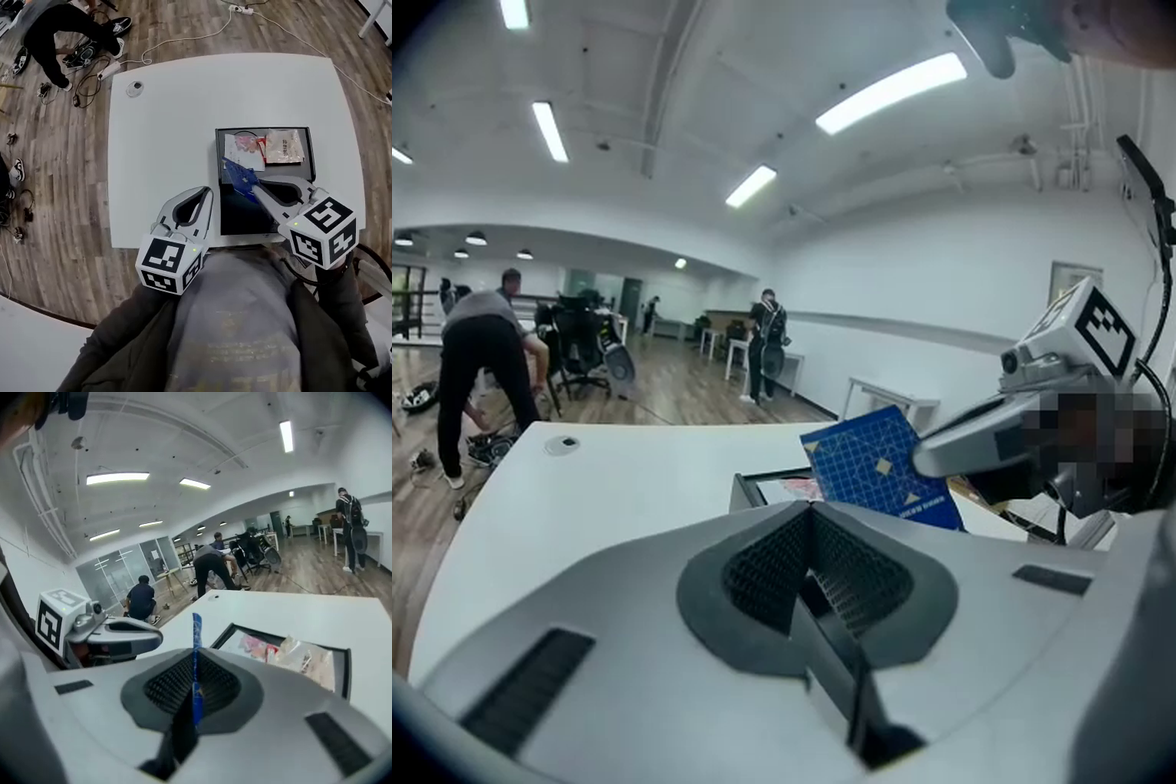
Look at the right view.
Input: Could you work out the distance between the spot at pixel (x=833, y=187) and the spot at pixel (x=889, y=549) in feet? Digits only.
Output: 12.3
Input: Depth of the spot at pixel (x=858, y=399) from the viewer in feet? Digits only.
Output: 9.2
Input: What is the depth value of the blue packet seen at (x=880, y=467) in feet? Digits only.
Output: 0.4
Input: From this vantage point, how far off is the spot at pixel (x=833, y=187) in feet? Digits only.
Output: 8.1
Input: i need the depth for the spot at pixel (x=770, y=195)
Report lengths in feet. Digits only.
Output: 9.8
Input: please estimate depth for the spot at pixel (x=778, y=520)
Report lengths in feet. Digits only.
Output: 0.3
